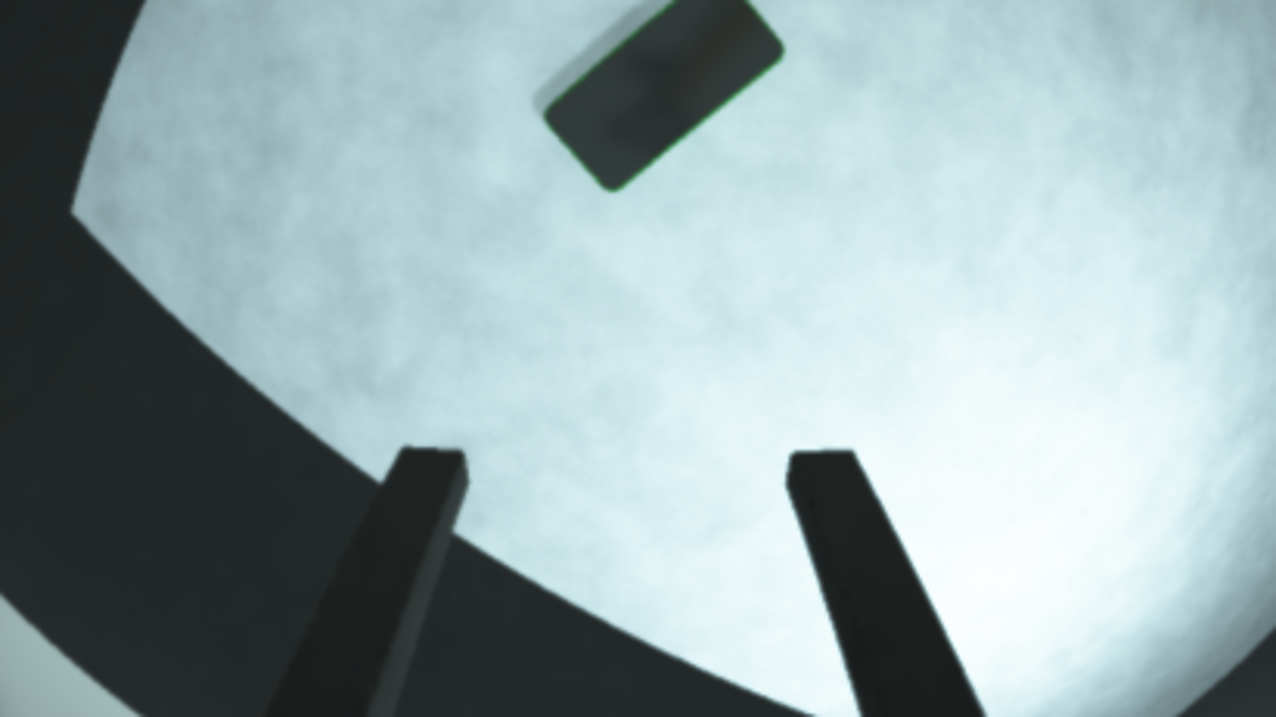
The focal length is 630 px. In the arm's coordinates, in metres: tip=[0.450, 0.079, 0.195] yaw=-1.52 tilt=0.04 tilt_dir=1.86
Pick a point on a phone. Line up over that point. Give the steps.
Phone: pixel (665, 82)
Where the gripper would land: (646, 184)
Gap right in the image ≈ 0.010 m
Gap up in the image ≈ 0.064 m
Image right, in the arm's axes = (cos(yaw), sin(yaw)) = (cos(-1.52), sin(-1.52)) = (0.051, -0.999)
Image up, in the arm's axes = (-sin(yaw), cos(yaw)) = (0.999, 0.051)
Move = gap right × image right + gap up × image up = 0.010 × (0.051, -0.999) + 0.064 × (0.999, 0.051) = (0.064, -0.007) m
Goal = tip + move = (0.450, 0.079) + (0.064, -0.007) = (0.514, 0.072) m
Distance to move = √(0.064² + (-0.007)²) = 0.064 m
Already lined up (within 0.02 m)? 0.064 ≥ 0.02, so no
